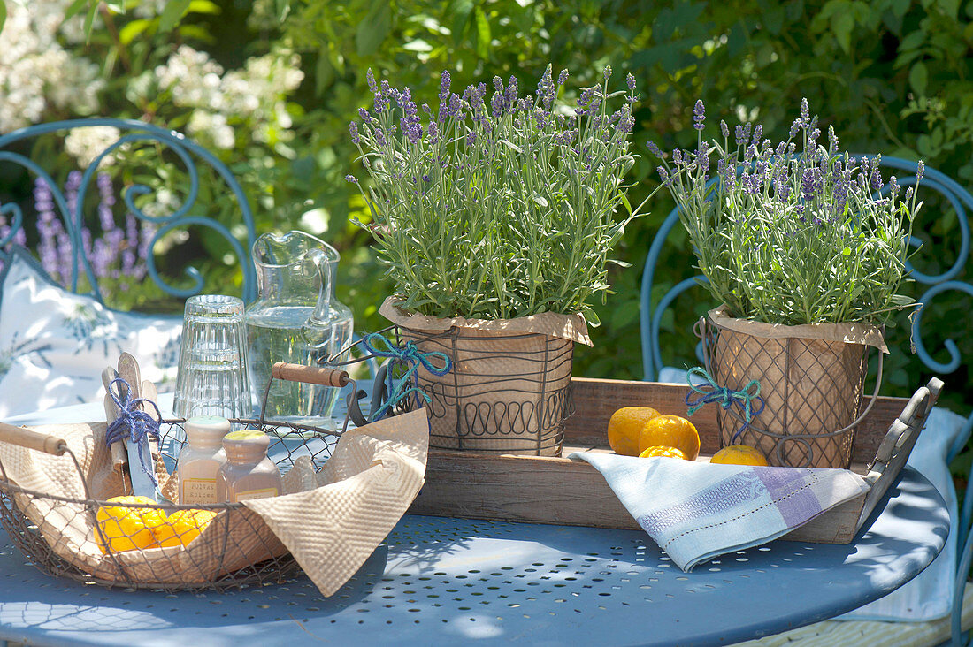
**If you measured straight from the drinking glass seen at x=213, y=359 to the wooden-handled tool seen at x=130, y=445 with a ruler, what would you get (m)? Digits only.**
0.2

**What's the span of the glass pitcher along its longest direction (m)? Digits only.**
0.2

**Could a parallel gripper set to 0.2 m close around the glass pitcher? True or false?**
True

